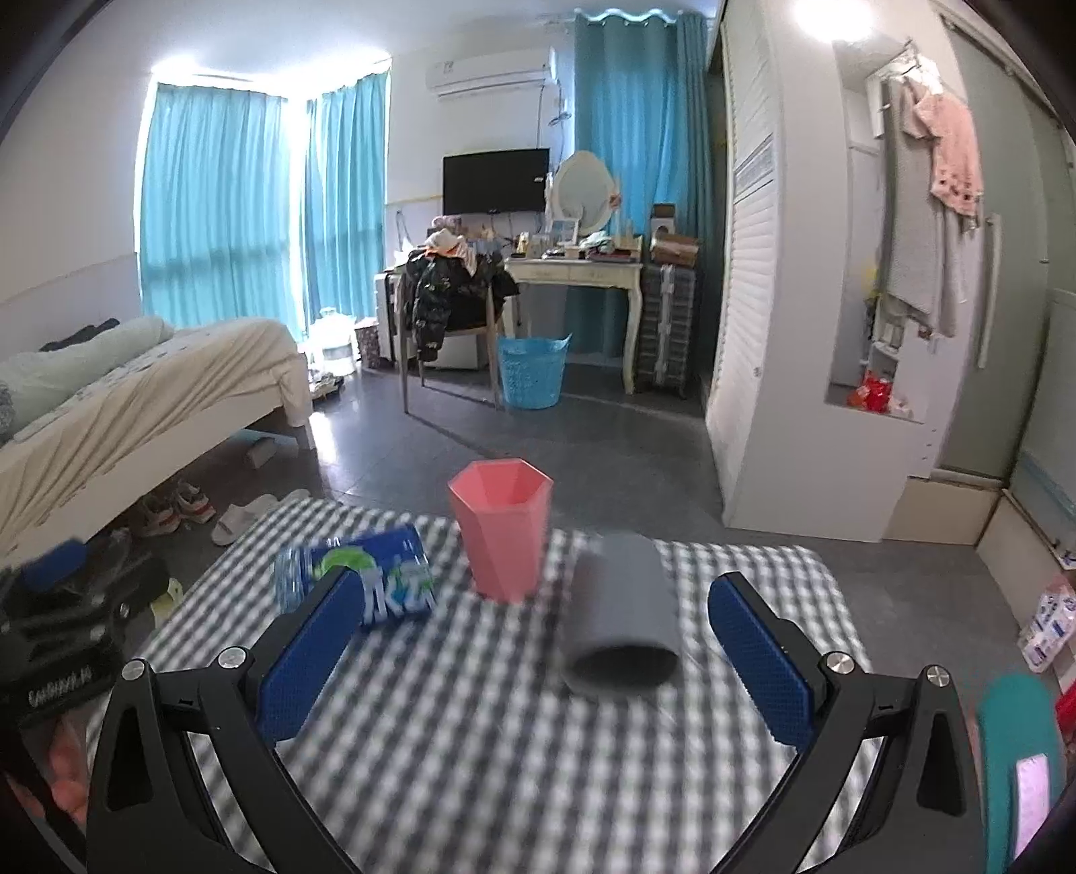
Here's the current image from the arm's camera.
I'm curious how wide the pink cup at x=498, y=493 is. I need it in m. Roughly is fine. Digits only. 0.06
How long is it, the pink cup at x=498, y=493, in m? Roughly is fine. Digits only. 0.11
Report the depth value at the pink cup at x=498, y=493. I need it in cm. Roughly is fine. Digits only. 32
